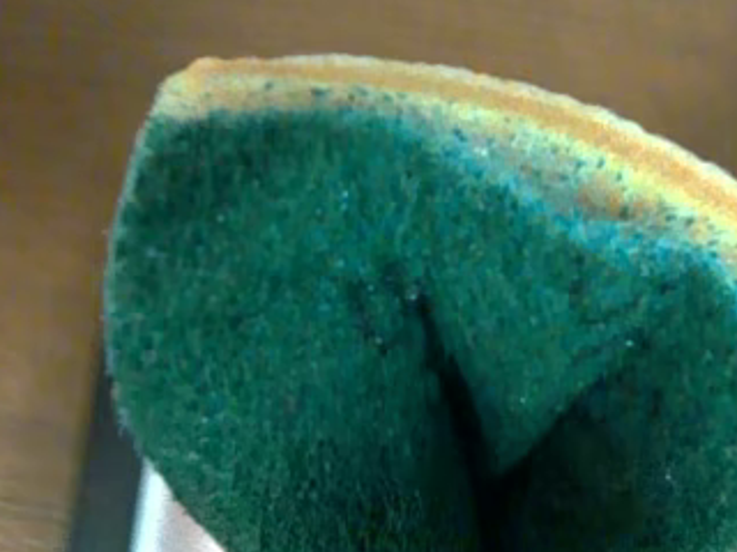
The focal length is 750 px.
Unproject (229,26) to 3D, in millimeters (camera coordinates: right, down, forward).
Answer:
(-51, -94, 296)

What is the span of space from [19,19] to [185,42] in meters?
0.065

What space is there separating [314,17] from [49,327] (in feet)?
0.487

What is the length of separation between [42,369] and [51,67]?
0.373ft

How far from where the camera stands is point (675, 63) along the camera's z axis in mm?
272

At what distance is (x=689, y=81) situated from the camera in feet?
0.884

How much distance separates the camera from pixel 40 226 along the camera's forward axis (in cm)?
28.5

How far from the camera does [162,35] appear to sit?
11.73 inches

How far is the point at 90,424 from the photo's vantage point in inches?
10.41

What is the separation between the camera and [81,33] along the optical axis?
0.302 meters

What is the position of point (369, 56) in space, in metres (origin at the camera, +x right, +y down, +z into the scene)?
(0.002, -0.081, 0.286)

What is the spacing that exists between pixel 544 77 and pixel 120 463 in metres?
0.203

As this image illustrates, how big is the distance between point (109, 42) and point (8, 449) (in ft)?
0.501

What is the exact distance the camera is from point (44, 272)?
28.0 centimetres

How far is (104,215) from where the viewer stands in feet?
0.928

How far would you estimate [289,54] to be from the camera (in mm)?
290

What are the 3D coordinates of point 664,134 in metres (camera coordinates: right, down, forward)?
(0.108, -0.052, 0.266)

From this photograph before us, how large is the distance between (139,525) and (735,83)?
0.262 metres
